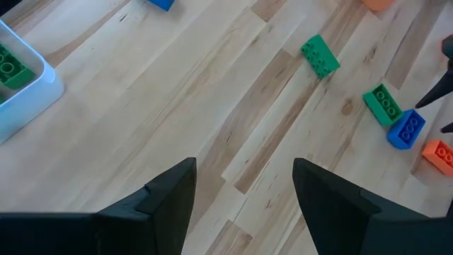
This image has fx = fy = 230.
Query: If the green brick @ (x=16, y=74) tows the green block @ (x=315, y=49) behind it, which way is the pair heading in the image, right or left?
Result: Left
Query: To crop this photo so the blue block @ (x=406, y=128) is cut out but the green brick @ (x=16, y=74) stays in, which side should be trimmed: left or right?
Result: Right
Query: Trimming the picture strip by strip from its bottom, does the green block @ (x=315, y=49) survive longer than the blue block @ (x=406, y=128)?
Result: Yes
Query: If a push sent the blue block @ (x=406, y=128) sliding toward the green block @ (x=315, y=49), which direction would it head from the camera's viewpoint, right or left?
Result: Left
